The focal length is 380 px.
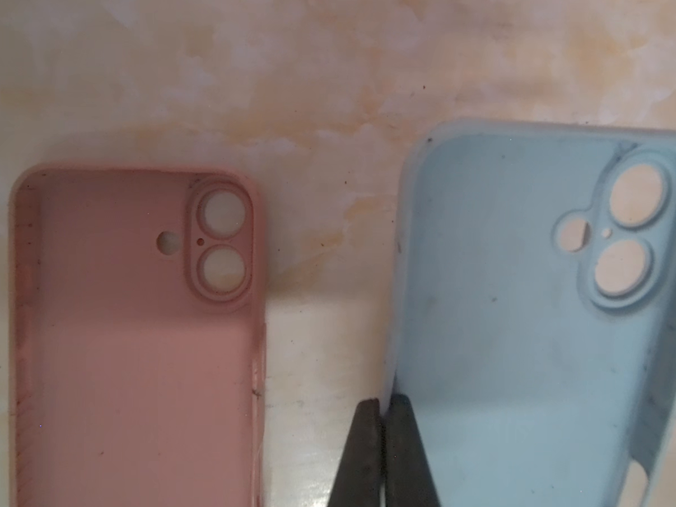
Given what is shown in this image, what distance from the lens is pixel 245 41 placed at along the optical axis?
12.9cm

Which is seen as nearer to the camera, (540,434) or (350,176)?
(540,434)

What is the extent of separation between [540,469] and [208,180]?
13.7 centimetres

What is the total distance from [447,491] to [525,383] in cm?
3.8

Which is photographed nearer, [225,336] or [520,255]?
[520,255]

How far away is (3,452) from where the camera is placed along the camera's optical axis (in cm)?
14.8

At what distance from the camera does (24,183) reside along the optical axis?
0.132 meters

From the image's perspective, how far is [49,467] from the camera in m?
0.146

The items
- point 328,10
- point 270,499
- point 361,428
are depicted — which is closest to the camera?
point 361,428

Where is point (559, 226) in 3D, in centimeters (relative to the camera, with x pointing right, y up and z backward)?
(5.9, 0.7, -9.3)

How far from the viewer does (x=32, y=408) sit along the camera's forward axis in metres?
0.143

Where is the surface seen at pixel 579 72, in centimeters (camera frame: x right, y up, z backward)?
(9.4, 6.5, -12.9)

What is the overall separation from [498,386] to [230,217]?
0.098m

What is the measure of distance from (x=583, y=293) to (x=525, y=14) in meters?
0.098

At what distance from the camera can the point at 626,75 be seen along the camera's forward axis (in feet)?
0.423

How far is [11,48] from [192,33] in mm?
58

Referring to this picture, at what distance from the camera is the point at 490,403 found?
106 millimetres

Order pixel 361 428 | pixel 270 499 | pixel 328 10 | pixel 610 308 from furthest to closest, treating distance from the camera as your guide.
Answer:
pixel 270 499 > pixel 328 10 > pixel 610 308 > pixel 361 428

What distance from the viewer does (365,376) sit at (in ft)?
0.473

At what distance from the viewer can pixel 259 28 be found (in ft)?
0.420

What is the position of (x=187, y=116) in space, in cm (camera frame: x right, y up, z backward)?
(-5.1, 4.5, -13.2)

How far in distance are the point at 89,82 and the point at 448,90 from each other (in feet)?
0.408

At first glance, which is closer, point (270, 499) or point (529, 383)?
point (529, 383)
